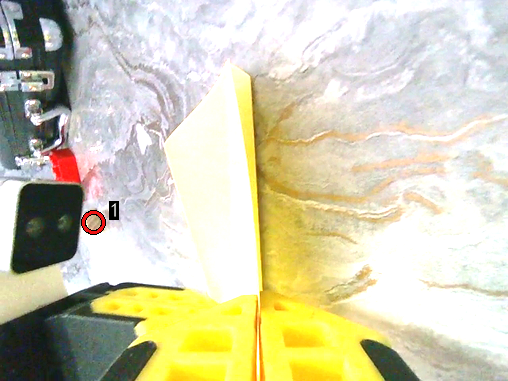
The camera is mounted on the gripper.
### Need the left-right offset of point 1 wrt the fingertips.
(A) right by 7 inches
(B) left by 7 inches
(B) left by 7 inches

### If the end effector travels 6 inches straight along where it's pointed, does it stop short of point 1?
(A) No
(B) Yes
(B) Yes

